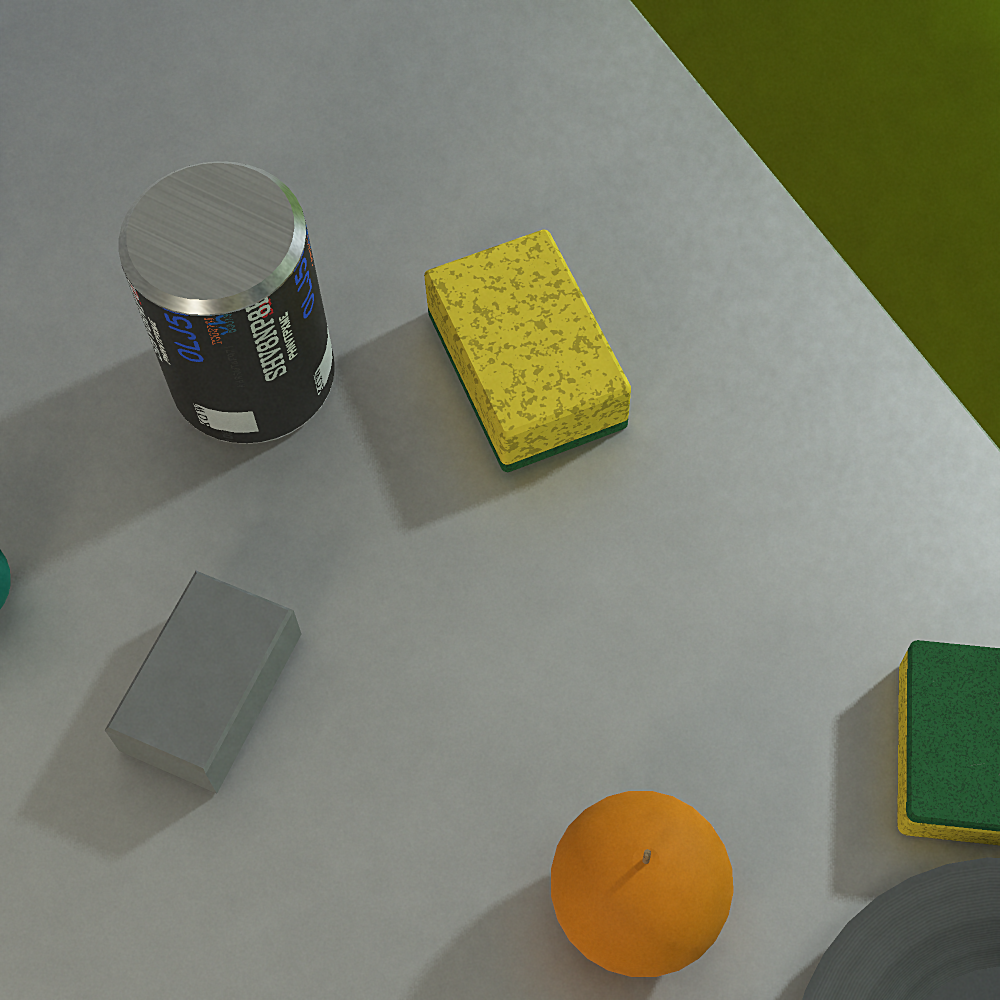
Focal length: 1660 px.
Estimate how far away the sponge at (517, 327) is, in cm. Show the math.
True size ≈ 9.7 cm
Edge pixels: (482, 251), (574, 446)
Apparent size = sqrt((574 - 482)^2 + (446 - 251)^2) = 216 px
Depth = focal length * true size / apparent size = 1660 * 9.7 / 216 = 74.5 cm
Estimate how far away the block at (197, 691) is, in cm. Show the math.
True size ≈ 7.7 cm
Edge pixels: (157, 767), (250, 593)
Apparent size = sqrt((250 - 157)^2 + (767 - 593)^2) = 197 px
Depth = focal length * true size / apparent size = 1660 * 7.7 / 197 = 64.9 cm
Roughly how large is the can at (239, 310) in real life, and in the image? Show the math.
True size ≈ 12.5 cm
Edge pixels: (184, 167), (287, 434)
Apparent size = sqrt((287 - 184)^2 + (434 - 167)^2) = 286 px
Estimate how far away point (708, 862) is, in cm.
58.8
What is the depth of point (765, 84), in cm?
134.9
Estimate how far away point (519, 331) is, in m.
0.717
